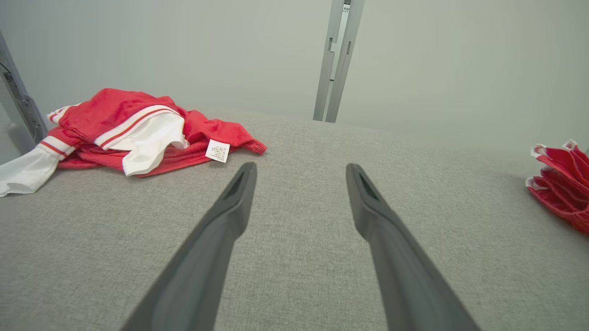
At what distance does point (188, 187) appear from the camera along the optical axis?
25.5 centimetres

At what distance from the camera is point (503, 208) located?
28.5 cm

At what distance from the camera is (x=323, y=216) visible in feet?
0.79

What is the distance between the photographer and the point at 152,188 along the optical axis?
25.0 cm

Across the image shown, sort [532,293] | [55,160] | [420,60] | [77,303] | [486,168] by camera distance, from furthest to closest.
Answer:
[420,60]
[486,168]
[55,160]
[532,293]
[77,303]

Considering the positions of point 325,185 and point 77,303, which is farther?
point 325,185

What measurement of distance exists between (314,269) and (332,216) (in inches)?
2.48

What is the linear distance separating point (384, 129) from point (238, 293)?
0.73 metres

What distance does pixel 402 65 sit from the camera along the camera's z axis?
67.1 centimetres

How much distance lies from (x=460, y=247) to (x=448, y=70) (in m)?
0.64

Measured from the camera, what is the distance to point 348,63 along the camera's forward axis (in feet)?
2.23

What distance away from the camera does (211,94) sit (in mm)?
752

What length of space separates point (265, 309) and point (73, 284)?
151 mm

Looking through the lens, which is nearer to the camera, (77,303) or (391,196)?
(77,303)

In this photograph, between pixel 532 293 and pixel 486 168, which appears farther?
pixel 486 168

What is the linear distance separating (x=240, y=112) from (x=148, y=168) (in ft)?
0.78

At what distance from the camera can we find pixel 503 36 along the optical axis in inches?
23.91

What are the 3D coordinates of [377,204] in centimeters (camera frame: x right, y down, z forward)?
(2.9, 1.7, 8.0)

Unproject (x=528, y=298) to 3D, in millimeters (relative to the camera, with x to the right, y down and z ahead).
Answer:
(210, 128, 191)

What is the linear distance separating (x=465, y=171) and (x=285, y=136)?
0.29m

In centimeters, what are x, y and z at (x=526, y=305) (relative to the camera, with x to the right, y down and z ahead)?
(20.4, 13.1, 18.6)

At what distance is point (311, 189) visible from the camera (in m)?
0.27

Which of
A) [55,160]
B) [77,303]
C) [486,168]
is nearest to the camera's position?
[77,303]
